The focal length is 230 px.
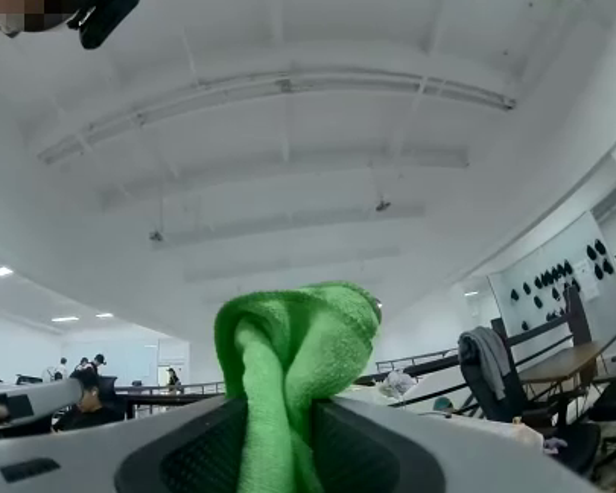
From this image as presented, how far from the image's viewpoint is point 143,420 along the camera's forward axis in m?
0.05

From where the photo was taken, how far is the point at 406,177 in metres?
3.67

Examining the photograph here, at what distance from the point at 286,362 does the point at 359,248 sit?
523.4 cm

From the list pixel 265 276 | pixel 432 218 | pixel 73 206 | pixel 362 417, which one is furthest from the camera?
pixel 265 276

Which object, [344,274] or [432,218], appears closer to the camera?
[432,218]

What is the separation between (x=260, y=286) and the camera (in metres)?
5.53

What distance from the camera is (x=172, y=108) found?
6.277 ft

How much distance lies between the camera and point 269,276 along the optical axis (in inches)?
214.24

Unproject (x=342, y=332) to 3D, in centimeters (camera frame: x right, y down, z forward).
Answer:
(1.6, 3.8, 9.8)

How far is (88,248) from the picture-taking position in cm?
285.1

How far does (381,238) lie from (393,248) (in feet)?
2.09

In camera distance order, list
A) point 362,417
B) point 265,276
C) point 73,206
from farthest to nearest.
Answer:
point 265,276
point 73,206
point 362,417

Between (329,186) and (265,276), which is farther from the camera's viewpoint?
(265,276)

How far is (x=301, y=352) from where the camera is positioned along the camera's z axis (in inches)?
3.85

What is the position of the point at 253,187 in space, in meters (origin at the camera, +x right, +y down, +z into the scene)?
(-0.809, -0.898, 3.392)

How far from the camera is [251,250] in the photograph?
179.41 inches

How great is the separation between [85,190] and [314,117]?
3169 mm

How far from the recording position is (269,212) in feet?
12.86

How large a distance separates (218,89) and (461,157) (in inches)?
143.80

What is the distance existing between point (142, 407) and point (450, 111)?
4576mm

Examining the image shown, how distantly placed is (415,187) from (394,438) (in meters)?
4.43

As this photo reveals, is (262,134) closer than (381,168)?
Yes

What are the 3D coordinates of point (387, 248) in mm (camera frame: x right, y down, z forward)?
(1866, 28, 5363)
